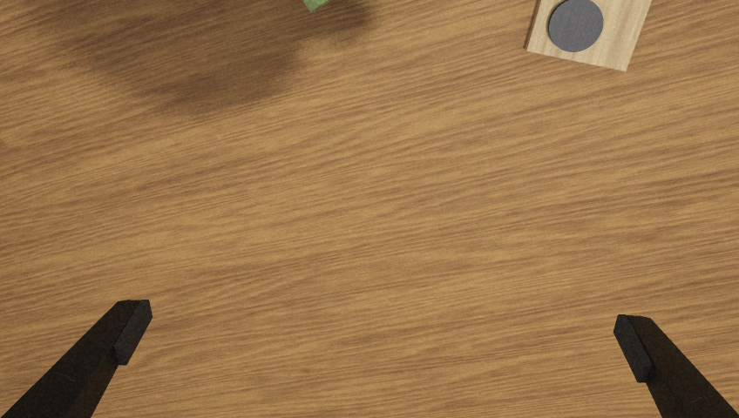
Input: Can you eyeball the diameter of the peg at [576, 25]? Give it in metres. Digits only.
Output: 0.033
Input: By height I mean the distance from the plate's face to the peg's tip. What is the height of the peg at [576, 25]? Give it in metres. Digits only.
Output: 0.007
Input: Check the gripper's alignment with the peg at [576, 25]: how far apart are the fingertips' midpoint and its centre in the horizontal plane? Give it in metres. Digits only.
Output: 0.090
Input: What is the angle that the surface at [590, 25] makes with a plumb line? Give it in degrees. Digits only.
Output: 90
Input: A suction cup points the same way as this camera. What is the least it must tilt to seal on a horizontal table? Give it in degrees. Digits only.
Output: 26
